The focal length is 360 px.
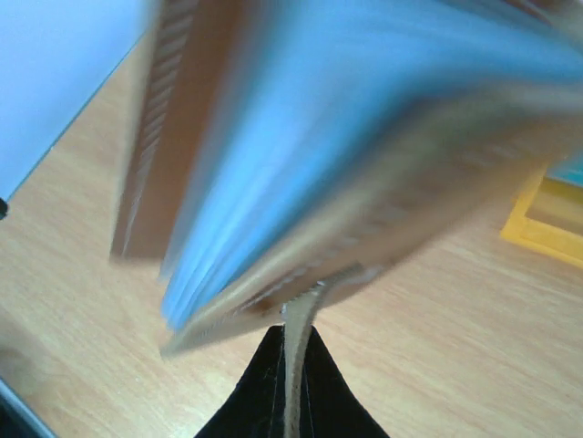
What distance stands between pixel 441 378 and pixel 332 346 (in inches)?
4.22

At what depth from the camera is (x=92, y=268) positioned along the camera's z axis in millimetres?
473

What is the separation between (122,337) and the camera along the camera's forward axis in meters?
0.426

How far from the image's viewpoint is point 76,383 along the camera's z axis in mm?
415

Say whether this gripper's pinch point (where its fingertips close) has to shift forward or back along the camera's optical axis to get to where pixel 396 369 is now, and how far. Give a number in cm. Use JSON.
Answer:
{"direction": "forward", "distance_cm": 25.3}

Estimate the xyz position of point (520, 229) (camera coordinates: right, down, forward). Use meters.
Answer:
(0.221, 0.012, 0.338)

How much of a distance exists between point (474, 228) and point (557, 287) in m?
0.092

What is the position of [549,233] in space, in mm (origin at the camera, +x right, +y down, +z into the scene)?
(240, 15, 326)

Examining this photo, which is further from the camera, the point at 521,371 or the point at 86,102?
the point at 86,102

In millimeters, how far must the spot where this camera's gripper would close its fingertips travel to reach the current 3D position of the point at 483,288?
331

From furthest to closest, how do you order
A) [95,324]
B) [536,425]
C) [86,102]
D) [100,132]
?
1. [86,102]
2. [100,132]
3. [95,324]
4. [536,425]

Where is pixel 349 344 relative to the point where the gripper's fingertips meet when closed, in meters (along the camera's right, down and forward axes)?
(0.061, 0.097, 0.272)

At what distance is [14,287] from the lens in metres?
0.489

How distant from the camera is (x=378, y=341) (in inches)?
14.25

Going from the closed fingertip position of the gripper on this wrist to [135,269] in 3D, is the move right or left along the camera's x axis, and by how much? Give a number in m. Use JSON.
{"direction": "left", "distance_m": 0.198}

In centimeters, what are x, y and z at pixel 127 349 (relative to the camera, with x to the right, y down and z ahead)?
(-18.9, 15.6, 41.8)

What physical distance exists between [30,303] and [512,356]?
22.54 inches

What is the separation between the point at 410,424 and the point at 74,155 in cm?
58.7

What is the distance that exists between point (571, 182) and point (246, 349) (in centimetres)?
38.8

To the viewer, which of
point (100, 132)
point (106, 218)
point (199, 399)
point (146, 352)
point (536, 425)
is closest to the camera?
point (536, 425)

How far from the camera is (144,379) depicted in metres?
0.400

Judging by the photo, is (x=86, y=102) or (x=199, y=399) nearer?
(x=199, y=399)

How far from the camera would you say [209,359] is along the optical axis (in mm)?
392

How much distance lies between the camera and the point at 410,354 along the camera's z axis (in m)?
0.351

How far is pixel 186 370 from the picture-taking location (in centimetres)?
39.3

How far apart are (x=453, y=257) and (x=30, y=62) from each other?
0.688m

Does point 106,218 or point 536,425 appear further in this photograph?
point 106,218
